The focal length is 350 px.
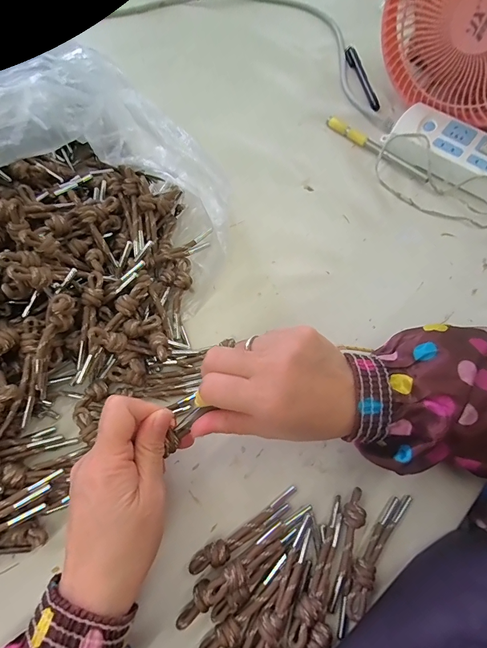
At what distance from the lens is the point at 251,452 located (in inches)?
11.46

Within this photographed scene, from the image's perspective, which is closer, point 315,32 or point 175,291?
point 175,291

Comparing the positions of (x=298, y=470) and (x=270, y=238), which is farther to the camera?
(x=270, y=238)

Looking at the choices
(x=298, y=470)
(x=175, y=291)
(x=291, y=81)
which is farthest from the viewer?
(x=291, y=81)

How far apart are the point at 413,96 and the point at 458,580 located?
52.5 cm

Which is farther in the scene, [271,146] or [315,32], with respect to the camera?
[315,32]

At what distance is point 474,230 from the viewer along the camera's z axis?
38.8 cm

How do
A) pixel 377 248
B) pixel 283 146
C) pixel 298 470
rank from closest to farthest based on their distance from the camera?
pixel 298 470, pixel 377 248, pixel 283 146

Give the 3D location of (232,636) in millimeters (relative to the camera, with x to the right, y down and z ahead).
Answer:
(-7, 203, 228)

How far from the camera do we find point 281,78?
0.523 metres

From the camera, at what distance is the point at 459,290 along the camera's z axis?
36.0cm

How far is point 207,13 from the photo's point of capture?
1.812 ft

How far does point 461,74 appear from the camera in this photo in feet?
1.341

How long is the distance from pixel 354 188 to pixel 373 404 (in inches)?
11.42

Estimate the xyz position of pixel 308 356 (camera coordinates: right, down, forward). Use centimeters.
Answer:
(4.1, 2.1, 22.1)

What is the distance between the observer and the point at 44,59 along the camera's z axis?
27.8 centimetres

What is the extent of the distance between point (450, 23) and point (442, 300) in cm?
31.5

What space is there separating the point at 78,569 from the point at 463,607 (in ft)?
0.716

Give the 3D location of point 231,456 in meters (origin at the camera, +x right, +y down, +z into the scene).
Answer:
(-0.010, 0.109, 0.290)

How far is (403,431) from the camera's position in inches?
9.22

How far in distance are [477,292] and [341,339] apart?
0.153 m

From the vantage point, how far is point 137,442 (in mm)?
226
